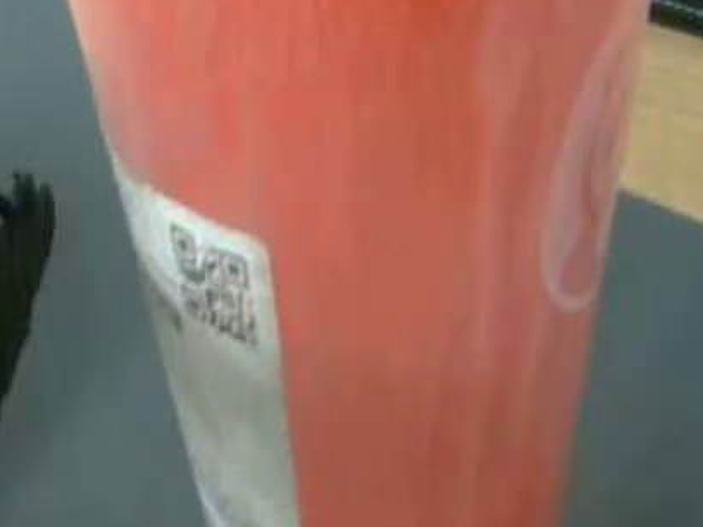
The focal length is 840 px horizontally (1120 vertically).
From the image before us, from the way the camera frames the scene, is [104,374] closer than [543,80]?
No

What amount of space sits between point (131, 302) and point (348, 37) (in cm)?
22.5

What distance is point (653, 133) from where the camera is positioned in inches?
12.84

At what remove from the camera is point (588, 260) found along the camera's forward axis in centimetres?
10.4

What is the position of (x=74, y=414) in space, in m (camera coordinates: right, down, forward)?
(-0.084, 0.034, 0.253)

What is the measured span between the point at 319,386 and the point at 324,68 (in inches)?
1.30

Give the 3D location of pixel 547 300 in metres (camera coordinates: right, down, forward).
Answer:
(0.023, 0.003, 0.099)

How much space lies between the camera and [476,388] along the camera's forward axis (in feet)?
0.327

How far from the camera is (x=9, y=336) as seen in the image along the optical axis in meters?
0.109

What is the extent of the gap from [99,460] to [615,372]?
15.2 cm

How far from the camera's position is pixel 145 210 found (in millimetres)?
96

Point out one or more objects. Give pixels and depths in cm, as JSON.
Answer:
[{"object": "cup wall", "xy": [362, 164], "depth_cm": 7.9}]

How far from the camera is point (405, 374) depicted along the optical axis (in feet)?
0.313

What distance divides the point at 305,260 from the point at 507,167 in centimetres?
2.2

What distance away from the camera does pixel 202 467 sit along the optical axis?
12.2cm

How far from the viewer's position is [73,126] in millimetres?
356

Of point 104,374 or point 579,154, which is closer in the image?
point 579,154

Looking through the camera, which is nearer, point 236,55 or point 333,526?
point 236,55
